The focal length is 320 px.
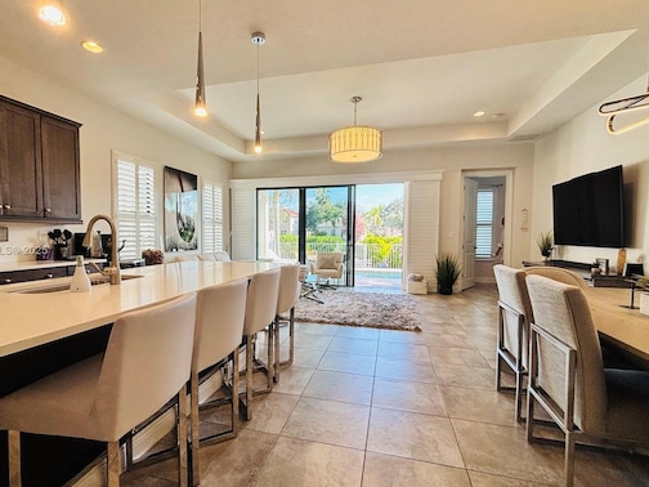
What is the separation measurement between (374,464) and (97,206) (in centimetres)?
393

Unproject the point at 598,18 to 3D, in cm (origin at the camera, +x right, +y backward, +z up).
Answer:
(191, -254, 159)

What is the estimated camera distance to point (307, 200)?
7052mm

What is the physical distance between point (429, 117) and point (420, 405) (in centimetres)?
466

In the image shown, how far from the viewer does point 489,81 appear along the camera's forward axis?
423 centimetres

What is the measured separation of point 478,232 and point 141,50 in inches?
300

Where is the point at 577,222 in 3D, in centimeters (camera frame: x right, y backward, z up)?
(317, -447, 26)

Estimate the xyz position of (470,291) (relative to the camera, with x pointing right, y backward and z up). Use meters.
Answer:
(2.86, -6.78, -0.98)

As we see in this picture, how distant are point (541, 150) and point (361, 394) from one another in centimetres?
549

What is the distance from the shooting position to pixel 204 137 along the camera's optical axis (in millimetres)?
5272

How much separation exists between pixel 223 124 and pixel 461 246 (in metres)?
5.02

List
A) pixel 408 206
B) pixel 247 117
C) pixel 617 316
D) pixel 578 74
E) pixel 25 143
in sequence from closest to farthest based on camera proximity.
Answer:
pixel 617 316
pixel 25 143
pixel 578 74
pixel 247 117
pixel 408 206

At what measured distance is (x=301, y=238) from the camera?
7071 millimetres

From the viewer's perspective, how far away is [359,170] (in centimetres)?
668

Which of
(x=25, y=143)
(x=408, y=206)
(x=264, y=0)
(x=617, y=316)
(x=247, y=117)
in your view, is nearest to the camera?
(x=617, y=316)

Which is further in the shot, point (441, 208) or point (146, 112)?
point (441, 208)

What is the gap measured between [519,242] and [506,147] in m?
1.75

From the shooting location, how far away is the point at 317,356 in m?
3.09

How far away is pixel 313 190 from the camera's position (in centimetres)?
701

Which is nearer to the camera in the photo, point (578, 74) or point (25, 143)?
point (25, 143)

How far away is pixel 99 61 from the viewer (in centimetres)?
281

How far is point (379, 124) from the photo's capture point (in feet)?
19.1

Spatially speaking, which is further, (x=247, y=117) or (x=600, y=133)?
(x=247, y=117)
